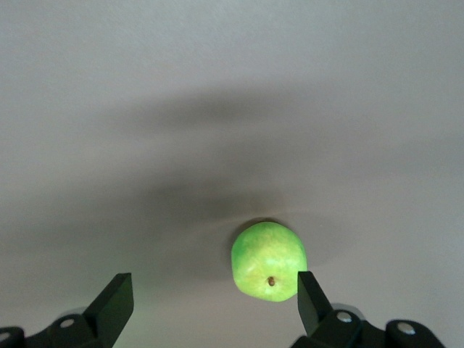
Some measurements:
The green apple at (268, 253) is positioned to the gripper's right.
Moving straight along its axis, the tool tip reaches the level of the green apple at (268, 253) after 104 millimetres.
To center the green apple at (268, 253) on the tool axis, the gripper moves 45 millimetres to the right and 28 millimetres down.
